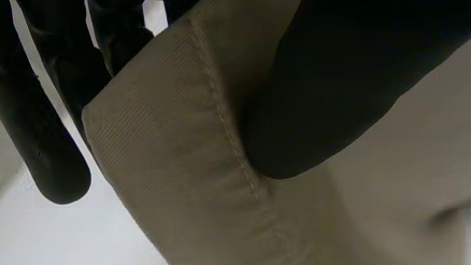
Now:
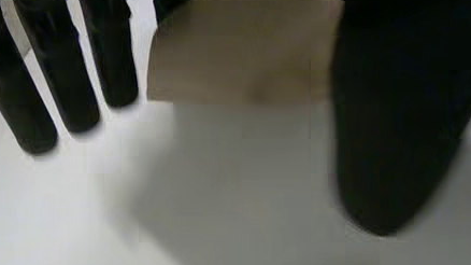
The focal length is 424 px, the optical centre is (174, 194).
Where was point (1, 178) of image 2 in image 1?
out of view
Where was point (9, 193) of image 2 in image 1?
out of view
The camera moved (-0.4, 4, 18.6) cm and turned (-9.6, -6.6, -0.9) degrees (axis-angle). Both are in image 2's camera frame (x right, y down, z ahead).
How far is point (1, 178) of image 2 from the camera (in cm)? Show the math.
Match in image 1: out of view, so can't triangulate
Depth by eye ≈ 36.4 cm
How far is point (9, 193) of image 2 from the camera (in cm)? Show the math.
Match in image 1: out of view, so can't triangulate
Depth by eye ≈ 33.1 cm
